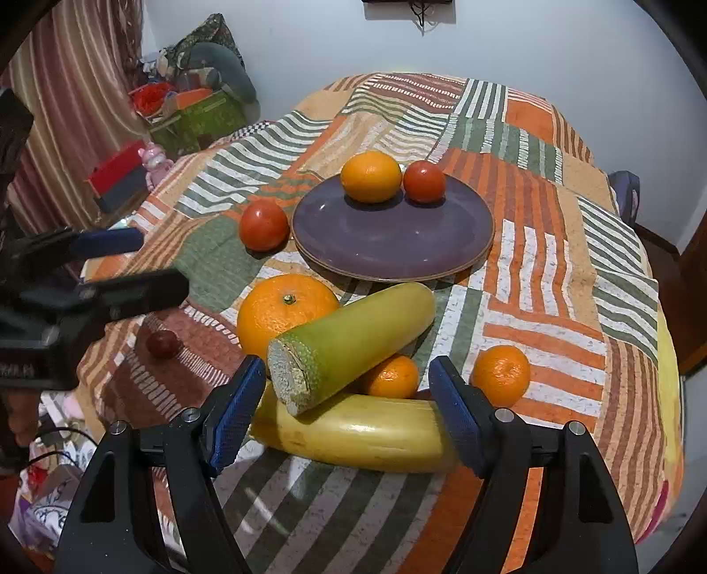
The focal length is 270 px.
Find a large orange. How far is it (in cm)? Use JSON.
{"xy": [283, 309], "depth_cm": 14.7}
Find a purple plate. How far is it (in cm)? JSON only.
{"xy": [393, 239], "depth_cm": 24.1}
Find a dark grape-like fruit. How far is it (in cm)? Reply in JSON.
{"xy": [162, 345], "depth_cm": 17.1}
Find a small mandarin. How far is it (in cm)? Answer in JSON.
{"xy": [393, 378], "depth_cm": 14.1}
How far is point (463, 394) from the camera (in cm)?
8.3
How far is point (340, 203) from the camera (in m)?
0.279
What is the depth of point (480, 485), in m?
0.104
